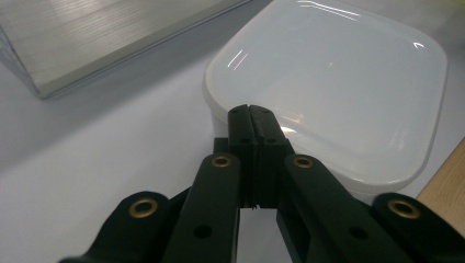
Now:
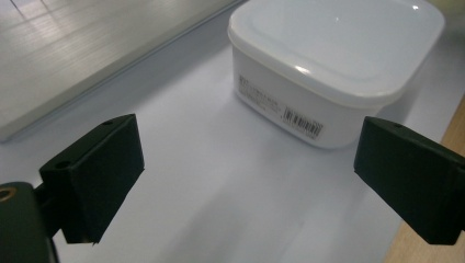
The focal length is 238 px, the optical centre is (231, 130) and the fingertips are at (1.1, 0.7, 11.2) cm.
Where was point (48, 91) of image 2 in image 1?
[86, 57]
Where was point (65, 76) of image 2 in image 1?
[101, 44]
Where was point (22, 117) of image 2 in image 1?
[61, 78]
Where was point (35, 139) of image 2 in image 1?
[70, 99]
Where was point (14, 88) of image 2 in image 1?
[57, 50]
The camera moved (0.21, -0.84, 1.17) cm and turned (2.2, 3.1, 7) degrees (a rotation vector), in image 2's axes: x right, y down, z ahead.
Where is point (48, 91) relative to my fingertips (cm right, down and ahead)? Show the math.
In image 1: (86, 57)
Lens distortion: small
With the camera's turn undone = (86, 57) rotated by (-2.2, -3.1, -7) degrees = (62, 84)
Shift in x = 62 - 48 = 14 px
Pixels from centre = 62 - 231 = -169 px
Depth = (focal length * move right - pixels from centre * move ahead) / shift = (238 * 0.21 - (-169) * 1.17) / 14 = (49.98 - (-197.73)) / 14 = 247.71 / 14 = 17.7 cm
Right of the camera = (x - centre x) * depth / focal length = (48 - 231) * 17.7 / 238 = -13.6 cm
Down from the camera = (y - centre y) * depth / focal length = (91 - 130) * 17.7 / 238 = -2.9 cm
Offset = (right, down, depth) - fingertips = (-13.6, -2.9, 17.7) - (1.1, 0.7, 11.2) = (-14.7, -3.6, 6.5) cm
Between the fingers? no
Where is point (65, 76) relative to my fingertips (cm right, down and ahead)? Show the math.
In image 1: (101, 44)
Lens distortion: small, but the parallax is too slight for a reliable depth
Depth by eye ~ 19.1 cm
Right of the camera ~ -13.5 cm
Down from the camera ~ -4.5 cm
Offset = (right, down, depth) - fingertips = (-13.5, -4.5, 19.1) - (1.1, 0.7, 11.2) = (-14.6, -5.2, 7.9) cm
Between the fingers? no
